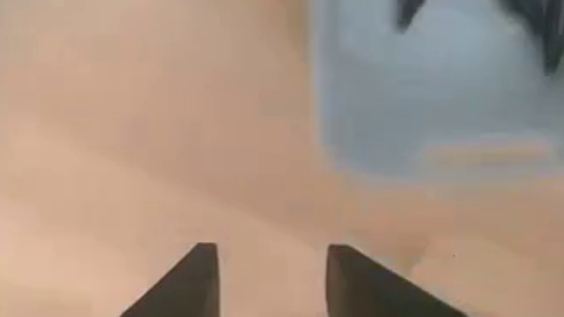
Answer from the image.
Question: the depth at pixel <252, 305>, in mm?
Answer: From the viewpoint of this photo, pixel <252, 305> is 322 mm away.

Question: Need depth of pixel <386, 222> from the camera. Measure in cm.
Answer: The z-distance from the camera to pixel <386, 222> is 30.9 cm.

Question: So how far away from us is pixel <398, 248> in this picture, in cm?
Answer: Measured from the camera, pixel <398, 248> is 31.5 cm away.

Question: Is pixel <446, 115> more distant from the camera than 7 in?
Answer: Yes

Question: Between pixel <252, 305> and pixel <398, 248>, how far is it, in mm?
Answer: Going straight from pixel <398, 248> to pixel <252, 305> covers 88 mm.

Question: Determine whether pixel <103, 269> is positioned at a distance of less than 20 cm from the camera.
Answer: No

